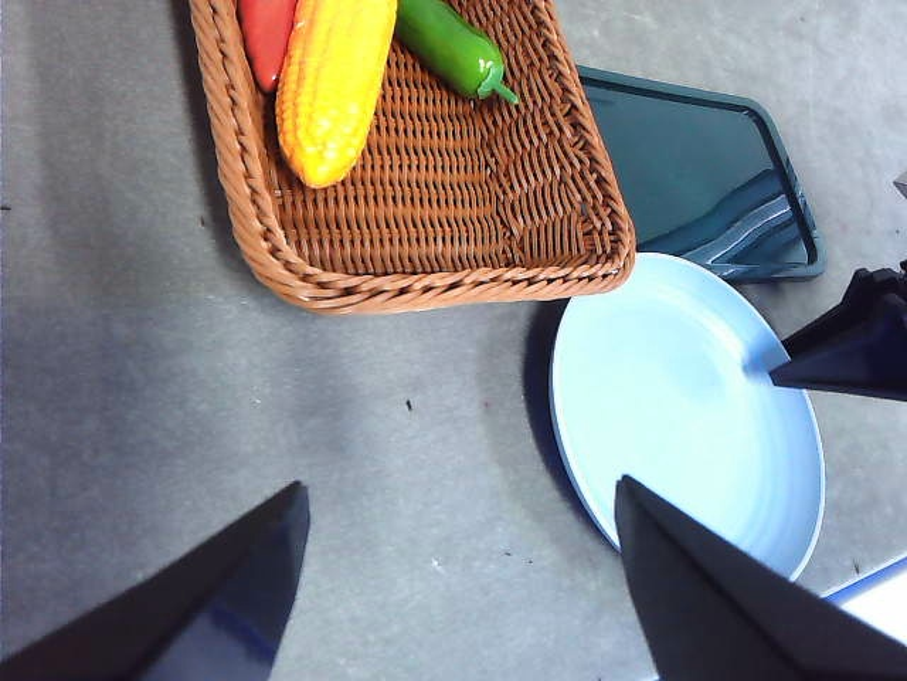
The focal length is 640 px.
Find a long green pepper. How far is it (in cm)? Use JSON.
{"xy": [455, 50], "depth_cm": 35.3}
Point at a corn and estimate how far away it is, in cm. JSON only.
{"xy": [337, 48], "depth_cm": 29.1}
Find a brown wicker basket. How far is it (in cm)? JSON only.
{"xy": [471, 202], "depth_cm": 36.3}
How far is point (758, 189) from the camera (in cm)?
52.3
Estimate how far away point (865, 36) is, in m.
0.760
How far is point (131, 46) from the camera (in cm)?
31.0
